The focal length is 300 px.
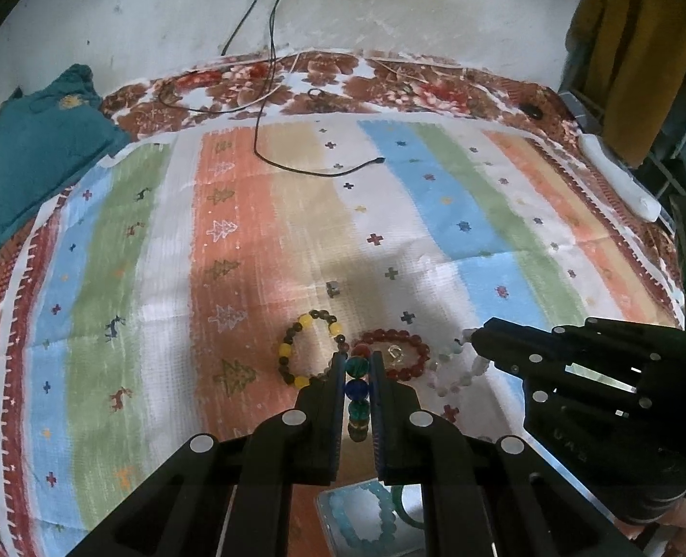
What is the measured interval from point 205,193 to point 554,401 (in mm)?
460

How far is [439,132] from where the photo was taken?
59.7 cm

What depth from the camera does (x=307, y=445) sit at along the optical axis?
0.229 ft

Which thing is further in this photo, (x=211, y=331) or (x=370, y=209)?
(x=370, y=209)

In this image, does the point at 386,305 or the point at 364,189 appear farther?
the point at 364,189

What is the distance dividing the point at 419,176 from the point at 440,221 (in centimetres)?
11.0

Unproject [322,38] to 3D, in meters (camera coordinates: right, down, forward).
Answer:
(-0.070, -0.726, 0.680)

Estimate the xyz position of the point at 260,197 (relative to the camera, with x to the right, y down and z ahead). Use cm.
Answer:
(-11.8, -11.6, 40.4)

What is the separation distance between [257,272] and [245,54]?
2.490 feet

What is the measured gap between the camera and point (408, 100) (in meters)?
0.679

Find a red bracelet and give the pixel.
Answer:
[399, 358]

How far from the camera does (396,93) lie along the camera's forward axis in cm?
68.1

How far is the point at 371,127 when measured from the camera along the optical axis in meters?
0.562

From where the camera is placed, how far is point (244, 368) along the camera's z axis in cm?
26.5

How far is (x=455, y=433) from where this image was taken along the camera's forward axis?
0.224ft

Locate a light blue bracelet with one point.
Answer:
[366,517]

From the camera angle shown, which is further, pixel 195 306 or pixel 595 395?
pixel 195 306

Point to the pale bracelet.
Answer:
[453, 363]

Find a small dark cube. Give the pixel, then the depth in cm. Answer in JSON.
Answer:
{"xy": [333, 288], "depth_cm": 33.2}

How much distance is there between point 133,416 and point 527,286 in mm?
510

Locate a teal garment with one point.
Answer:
[41, 141]

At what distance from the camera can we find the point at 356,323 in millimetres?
311

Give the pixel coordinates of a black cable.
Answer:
(307, 172)
